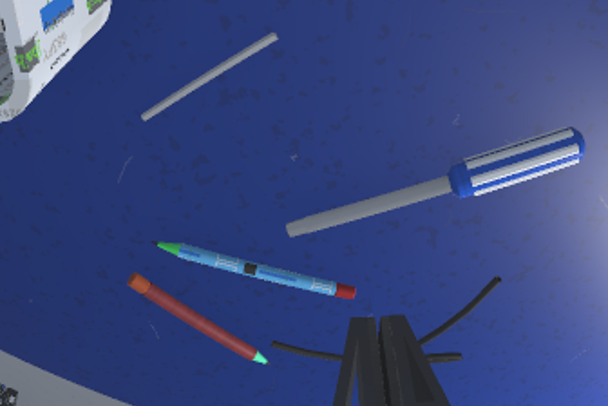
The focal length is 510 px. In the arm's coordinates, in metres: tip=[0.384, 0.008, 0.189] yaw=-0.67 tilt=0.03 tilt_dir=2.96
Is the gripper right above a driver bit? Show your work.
Driver bit: at (210, 75)
Going straight down, the gripper lands at: (346, 47)
Error right in the picture ≈ -0.058 m
Error up in the picture ≈ -0.009 m
Picture right, in the arm's axes = (cos(yaw), sin(yaw)) = (cos(-0.67), sin(-0.67)) = (0.784, -0.621)
Picture up, in the arm's axes = (-sin(yaw), cos(yaw)) = (0.621, 0.784)
Move = error right * picture right + error up * picture up = -0.058 * (0.784, -0.621) + (-0.009) * (0.621, 0.784) = (-0.051, 0.029) m
Goal = tip + move = (0.384, 0.008) + (-0.051, 0.029) = (0.333, 0.037) m
Distance to move = sqrt((-0.051)^2 + 0.029^2) = 0.059 m
Lined up (within 0.02 m)? 0.059 >= 0.02, so no
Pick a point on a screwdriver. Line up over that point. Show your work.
Screwdriver: at (465, 178)
Going straight down, the gripper lands at: (346, 47)
Error right in the picture ≈ 0.054 m
Error up in the picture ≈ -0.059 m
Picture right, in the arm's axes = (cos(yaw), sin(yaw)) = (cos(-0.67), sin(-0.67)) = (0.784, -0.621)
Picture up, in the arm's axes = (-sin(yaw), cos(yaw)) = (0.621, 0.784)
Move = error right * picture right + error up * picture up = 0.054 * (0.784, -0.621) + (-0.059) * (0.621, 0.784) = (0.006, -0.080) m
Goal = tip + move = (0.384, 0.008) + (0.006, -0.080) = (0.390, -0.072) m
Distance to move = sqrt(0.006^2 + (-0.080)^2) = 0.080 m
Lined up to begin with (within 0.02 m)? 0.080 >= 0.02, so no
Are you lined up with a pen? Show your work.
Pen: at (257, 270)
Going straight down, the gripper lands at: (346, 47)
Error right in the picture ≈ -0.049 m
Error up in the picture ≈ -0.127 m
Picture right, in the arm's axes = (cos(yaw), sin(yaw)) = (cos(-0.67), sin(-0.67)) = (0.784, -0.621)
Picture up, in the arm's axes = (-sin(yaw), cos(yaw)) = (0.621, 0.784)
Move = error right * picture right + error up * picture up = -0.049 * (0.784, -0.621) + (-0.127) * (0.621, 0.784) = (-0.117, -0.069) m
Goal = tip + move = (0.384, 0.008) + (-0.117, -0.069) = (0.267, -0.061) m
Distance to move = sqrt((-0.117)^2 + (-0.069)^2) = 0.136 m
Lined up (within 0.02 m)? 0.136 >= 0.02, so no
